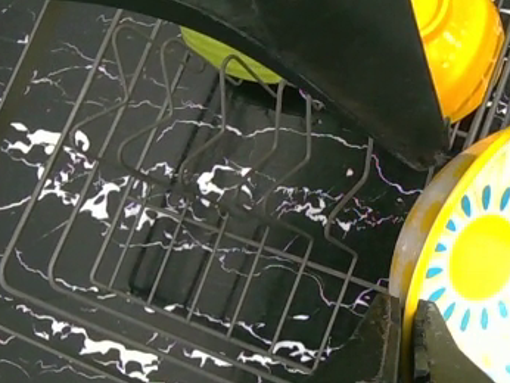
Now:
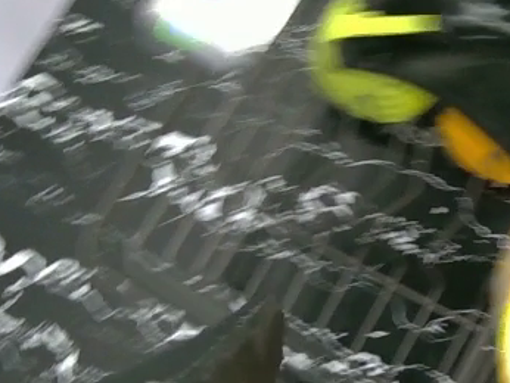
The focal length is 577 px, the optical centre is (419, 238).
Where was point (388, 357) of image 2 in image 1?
[312, 341]
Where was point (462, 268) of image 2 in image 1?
[377, 234]
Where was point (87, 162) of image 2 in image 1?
out of view
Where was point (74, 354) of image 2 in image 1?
out of view
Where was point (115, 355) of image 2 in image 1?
on the gripper
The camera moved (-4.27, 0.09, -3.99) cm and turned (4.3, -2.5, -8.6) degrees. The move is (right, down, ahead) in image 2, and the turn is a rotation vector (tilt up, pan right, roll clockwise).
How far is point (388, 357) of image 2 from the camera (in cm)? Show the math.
Same point in image 1: (312, 341)
Lens distortion: small
Without the rotation = (312, 341) rotated by (-4.3, 2.5, 8.6) degrees = (319, 370)
Disparity in x = 319 - 388 = -69 px
Pixels from centre = 319 - 419 = -100 px
Depth = (focal length * move right - pixels from centre * move ahead) / disparity = (577 * (-4.27) - (-100) * (-3.99)) / (-69) = (-2463.79 - 399) / (-69) = -2862.79 / (-69) = 41.5 cm
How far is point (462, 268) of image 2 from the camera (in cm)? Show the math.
Same point in image 1: (377, 234)
Lens distortion: small
Without the rotation = (377, 234) rotated by (-4.3, 2.5, 8.6) degrees = (400, 273)
Disparity in x = 400 - 462 = -62 px
Pixels from centre = 400 - 419 = -19 px
Depth = (focal length * move right - pixels from centre * move ahead) / disparity = (577 * (-4.27) - (-19) * (-3.99)) / (-62) = (-2463.79 - 75.81) / (-62) = -2539.6 / (-62) = 41.0 cm
